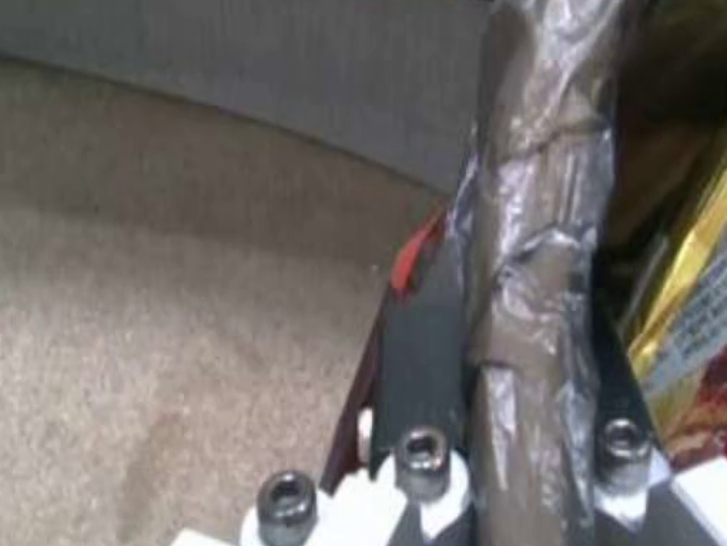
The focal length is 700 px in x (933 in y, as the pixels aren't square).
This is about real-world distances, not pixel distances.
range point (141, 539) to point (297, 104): 0.29 m
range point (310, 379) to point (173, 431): 0.10 m
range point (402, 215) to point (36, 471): 0.31 m
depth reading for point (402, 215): 0.60 m
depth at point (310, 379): 0.51 m
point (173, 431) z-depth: 0.47 m
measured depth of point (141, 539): 0.44 m
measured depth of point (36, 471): 0.45 m
